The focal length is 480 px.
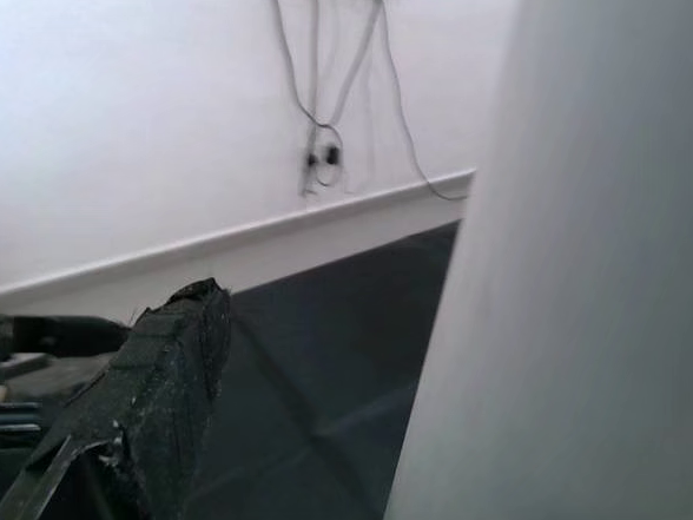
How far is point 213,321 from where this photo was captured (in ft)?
0.298

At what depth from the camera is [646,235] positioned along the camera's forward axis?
0.072 metres

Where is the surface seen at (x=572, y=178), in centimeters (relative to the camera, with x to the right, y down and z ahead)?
(3.1, -1.1, 6.6)

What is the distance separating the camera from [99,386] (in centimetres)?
6.6

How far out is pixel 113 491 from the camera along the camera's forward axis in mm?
58

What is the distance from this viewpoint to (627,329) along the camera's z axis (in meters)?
0.071

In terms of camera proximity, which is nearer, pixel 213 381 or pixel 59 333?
pixel 213 381

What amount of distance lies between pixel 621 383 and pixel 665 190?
3.0 centimetres

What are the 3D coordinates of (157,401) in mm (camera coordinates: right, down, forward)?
(-26, 20, 66)

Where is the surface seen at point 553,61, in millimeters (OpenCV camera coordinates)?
(29, -28, 67)

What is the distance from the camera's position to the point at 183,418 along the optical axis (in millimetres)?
73

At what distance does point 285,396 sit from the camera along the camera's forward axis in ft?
0.980

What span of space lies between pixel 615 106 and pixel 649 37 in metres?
0.011

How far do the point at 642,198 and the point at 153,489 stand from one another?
0.284 ft

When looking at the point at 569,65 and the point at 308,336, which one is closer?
the point at 569,65

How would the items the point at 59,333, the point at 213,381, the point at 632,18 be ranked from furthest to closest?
the point at 59,333 > the point at 213,381 > the point at 632,18

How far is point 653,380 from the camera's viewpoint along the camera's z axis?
6.9cm

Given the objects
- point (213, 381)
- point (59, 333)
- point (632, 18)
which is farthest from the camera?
point (59, 333)

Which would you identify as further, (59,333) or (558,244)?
(59,333)

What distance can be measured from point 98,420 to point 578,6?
8.3 cm

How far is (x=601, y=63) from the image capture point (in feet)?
0.207

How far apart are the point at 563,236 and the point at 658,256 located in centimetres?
1.4

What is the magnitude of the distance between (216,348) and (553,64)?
0.242 feet
